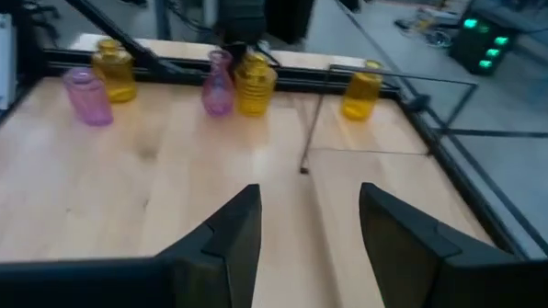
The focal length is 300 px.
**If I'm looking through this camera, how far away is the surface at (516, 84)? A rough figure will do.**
roughly 3.14 m

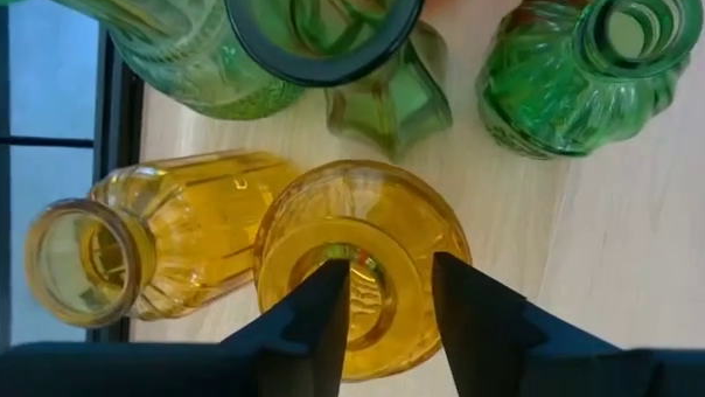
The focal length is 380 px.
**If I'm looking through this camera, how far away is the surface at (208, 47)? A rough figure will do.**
roughly 0.12 m

